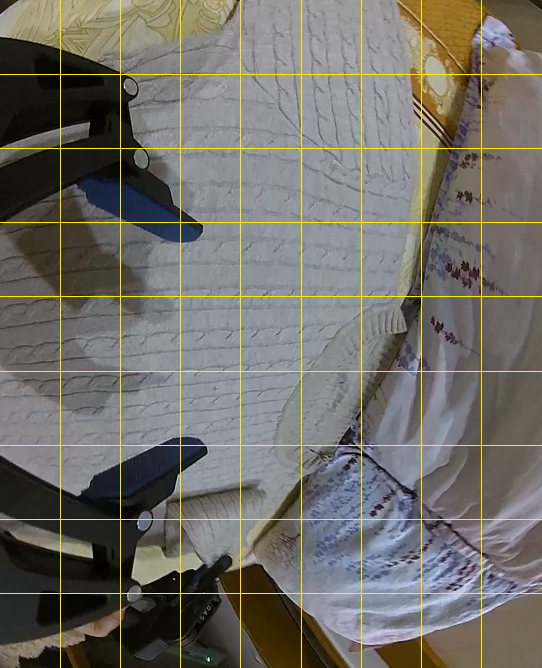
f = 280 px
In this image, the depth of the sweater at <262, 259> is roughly 167 millimeters.
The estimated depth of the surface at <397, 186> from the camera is 179 millimeters.
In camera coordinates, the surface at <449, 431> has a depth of 213 millimeters.
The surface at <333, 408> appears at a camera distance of 286 millimeters.
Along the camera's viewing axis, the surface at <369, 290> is 220 millimeters out.
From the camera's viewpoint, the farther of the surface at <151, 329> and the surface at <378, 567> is the surface at <378, 567>.
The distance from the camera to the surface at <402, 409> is 243 millimeters.
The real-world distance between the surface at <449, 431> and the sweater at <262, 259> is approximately 217 millimeters.
